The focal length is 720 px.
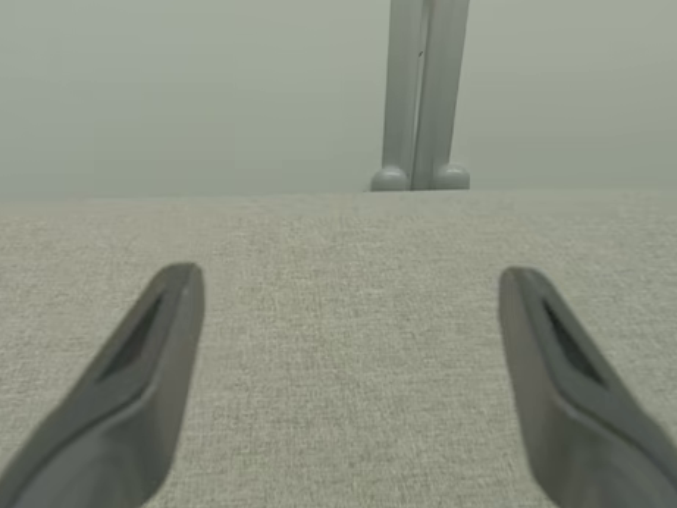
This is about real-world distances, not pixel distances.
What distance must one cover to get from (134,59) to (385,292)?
445mm

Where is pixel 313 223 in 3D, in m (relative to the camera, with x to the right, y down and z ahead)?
(-0.013, -0.016, 0.384)

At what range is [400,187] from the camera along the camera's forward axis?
0.757m

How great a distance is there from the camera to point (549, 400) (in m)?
0.082

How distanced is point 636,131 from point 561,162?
84 millimetres

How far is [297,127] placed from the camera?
2.347ft

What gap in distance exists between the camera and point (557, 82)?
28.57 inches

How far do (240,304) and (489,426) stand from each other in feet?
0.388

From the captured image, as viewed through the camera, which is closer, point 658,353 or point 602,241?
point 658,353

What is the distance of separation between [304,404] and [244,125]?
49.1cm

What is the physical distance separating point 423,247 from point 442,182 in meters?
0.423

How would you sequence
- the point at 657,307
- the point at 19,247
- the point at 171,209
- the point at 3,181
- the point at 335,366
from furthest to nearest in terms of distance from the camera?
the point at 3,181 → the point at 171,209 → the point at 19,247 → the point at 657,307 → the point at 335,366

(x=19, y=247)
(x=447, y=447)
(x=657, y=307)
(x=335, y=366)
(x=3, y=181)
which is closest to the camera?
(x=447, y=447)

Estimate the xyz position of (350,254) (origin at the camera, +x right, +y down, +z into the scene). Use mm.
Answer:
(6, 0, 349)

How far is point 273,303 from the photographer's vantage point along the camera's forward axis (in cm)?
31.2

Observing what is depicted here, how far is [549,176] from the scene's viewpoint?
30.80 inches

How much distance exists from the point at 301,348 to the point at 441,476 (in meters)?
0.079

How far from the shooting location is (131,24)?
0.643 meters

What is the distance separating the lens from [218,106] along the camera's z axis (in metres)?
0.693

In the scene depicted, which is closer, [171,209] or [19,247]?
[19,247]

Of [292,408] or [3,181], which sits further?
[3,181]

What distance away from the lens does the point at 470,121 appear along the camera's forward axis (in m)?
0.737

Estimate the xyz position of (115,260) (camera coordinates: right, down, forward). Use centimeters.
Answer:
(-10.7, 0.3, 34.4)
